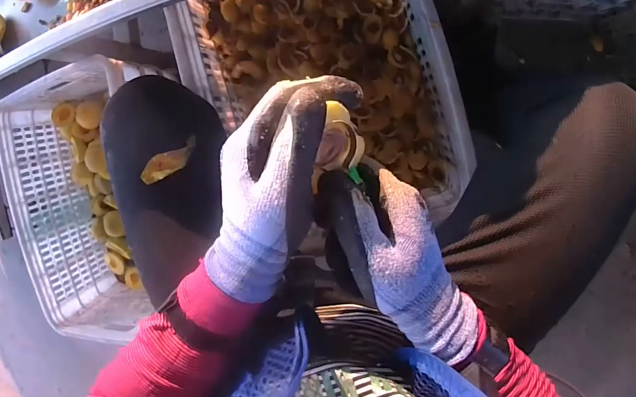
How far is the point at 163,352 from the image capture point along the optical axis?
0.810 feet

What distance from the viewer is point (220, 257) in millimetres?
240

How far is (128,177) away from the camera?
37.3 cm

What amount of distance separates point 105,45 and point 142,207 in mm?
450

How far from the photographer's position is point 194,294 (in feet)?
0.798

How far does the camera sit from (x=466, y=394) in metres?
0.192

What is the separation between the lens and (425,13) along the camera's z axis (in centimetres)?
41.6

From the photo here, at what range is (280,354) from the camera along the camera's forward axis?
0.239 metres

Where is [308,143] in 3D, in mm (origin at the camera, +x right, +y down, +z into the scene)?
(-5, -29, 198)

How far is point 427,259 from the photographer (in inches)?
9.09

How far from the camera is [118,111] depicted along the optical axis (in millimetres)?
371

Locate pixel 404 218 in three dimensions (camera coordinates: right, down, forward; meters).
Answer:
(0.054, 0.013, 0.229)

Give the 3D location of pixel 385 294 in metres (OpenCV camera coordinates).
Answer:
(0.043, 0.060, 0.229)
